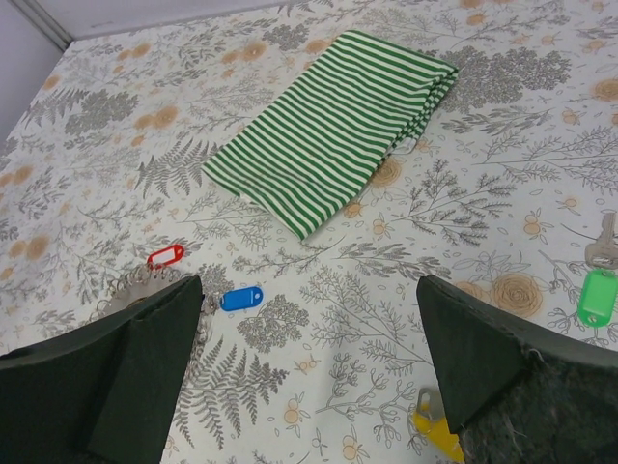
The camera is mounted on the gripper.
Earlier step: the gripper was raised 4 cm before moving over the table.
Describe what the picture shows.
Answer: A striped cloth lies on a table covering with a leafy floral print, with a few small colored objects around it and two dark gripper fingers in the foreground.
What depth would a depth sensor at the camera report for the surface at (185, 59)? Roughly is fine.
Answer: 64 cm
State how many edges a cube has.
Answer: A cube has 12 edges.
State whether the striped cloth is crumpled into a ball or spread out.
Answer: Mostly spread out
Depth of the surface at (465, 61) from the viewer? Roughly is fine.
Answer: 45 cm
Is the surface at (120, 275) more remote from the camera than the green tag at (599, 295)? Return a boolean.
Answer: true
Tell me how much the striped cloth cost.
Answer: Can't tell from the photo
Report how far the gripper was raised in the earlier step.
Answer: 4 cm
